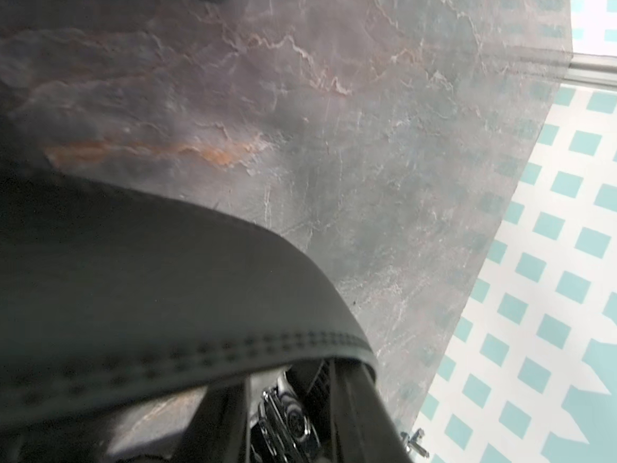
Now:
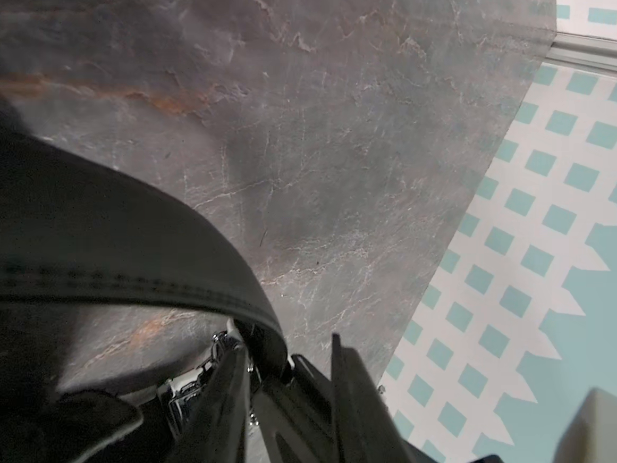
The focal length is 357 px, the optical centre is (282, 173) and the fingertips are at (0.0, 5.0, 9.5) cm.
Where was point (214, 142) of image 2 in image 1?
[258, 189]
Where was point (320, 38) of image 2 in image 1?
[356, 80]
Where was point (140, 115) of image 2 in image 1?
[191, 169]
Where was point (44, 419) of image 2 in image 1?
out of view
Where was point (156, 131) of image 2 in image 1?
[205, 184]
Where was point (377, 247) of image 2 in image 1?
[410, 282]
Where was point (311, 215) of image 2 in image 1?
[348, 254]
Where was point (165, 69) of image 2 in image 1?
[214, 123]
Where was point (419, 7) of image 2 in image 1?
[445, 42]
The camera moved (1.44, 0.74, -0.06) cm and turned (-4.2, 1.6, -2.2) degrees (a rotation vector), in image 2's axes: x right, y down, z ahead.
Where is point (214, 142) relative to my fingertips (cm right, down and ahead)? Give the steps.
Match in image 1: (258, 189)
Lens distortion: small
Corrected for the turn = (258, 189) rotated by (4.2, -1.6, 2.2) degrees = (248, 162)
Disparity in x = 248 − 214 = 34 px
Pixels from centre = 248 − 282 = -34 px
Depth = (focal length × move right − pixels from centre × move ahead) ÷ disparity = (357 × 1.44 − (-34) × (-0.06)) ÷ 34 = (514.08 − 2.04) ÷ 34 = 512.04 ÷ 34 = 15.1 cm
Right of the camera = (x − centre x) × depth ÷ focal length = (214 − 282) × 15.1 ÷ 357 = -2.9 cm
Down from the camera = (y − centre y) × depth ÷ focal length = (142 − 173) × 15.1 ÷ 357 = -1.3 cm
Offset = (right, down, depth) − fingertips = (-2.9, -1.3, 15.1) − (0.0, 5.0, 9.5) = (-2.9, -6.3, 5.6) cm
If I closed now, would that point be between the fingertips? no
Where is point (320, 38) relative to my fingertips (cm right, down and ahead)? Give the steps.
Match in image 1: (356, 80)
Lens distortion: small
Corrected for the turn = (356, 80) rotated by (4.2, -1.6, 2.2) degrees = (351, 55)
Disparity in x = 351 − 320 = 31 px
Pixels from centre = 351 − 282 = 69 px
Depth = (focal length × move right − pixels from centre × move ahead) ÷ disparity = (357 × 1.44 − 69 × (-0.06)) ÷ 31 = (514.08 − (-4.14)) ÷ 31 = 518.22 ÷ 31 = 16.7 cm
Right of the camera ≈ 1.8 cm
Down from the camera ≈ -5.9 cm
Offset = (right, down, depth) − fingertips = (1.8, -5.9, 16.7) − (0.0, 5.0, 9.5) = (1.8, -10.9, 7.2) cm
If I closed now, would that point be between the fingertips? no
